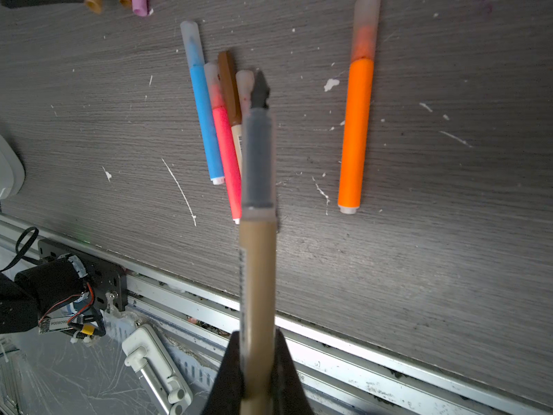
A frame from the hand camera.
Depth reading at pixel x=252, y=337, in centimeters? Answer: 6.7
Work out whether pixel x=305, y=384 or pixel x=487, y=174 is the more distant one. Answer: pixel x=305, y=384
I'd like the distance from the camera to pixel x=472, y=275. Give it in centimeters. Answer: 17.2
